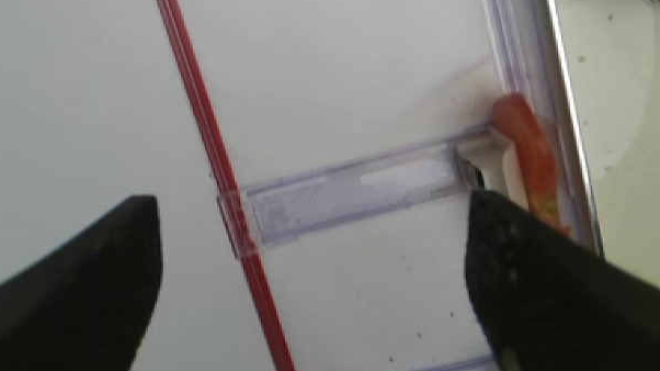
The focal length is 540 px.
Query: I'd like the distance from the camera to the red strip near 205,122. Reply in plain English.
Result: It's about 11.6 inches away.
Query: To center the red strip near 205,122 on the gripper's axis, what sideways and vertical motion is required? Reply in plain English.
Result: Aligning the claw with the red strip near 205,122 in the gripper's own frame takes 2.2 inches left and 1.8 inches down.
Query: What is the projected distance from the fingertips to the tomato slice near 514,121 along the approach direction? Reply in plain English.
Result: Looks like 4.7 inches.
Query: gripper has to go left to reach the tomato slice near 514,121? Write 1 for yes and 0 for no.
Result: 0
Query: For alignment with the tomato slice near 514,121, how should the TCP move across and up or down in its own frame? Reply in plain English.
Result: It's 3.6 inches right and 0.9 inches down in the gripper's frame.
